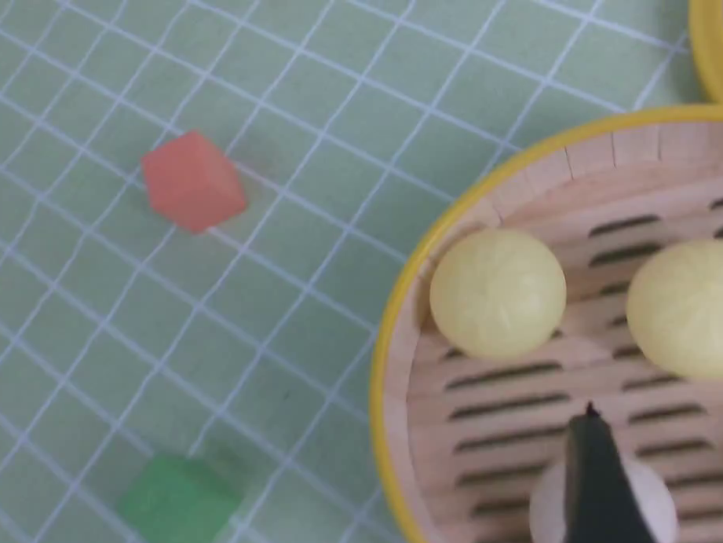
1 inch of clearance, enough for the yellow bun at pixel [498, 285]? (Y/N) N
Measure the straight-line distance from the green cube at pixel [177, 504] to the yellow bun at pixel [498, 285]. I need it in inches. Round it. I get 7 inches.
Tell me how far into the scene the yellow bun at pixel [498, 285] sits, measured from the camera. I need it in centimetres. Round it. Looks like 27 centimetres.
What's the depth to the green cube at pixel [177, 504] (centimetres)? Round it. Estimated at 32 centimetres.
